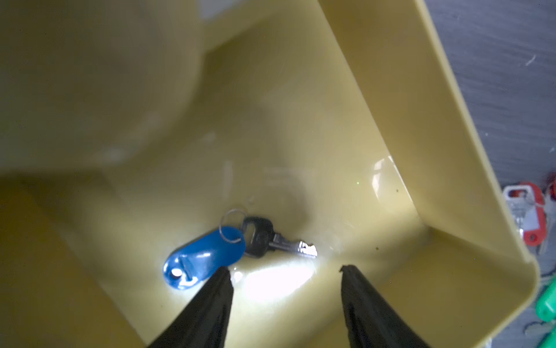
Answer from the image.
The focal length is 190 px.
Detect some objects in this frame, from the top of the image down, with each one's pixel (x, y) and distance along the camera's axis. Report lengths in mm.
1. yellow plastic bin: [347, 126]; 130 mm
2. black key: [264, 239]; 121 mm
3. blue key tag: [194, 263]; 113 mm

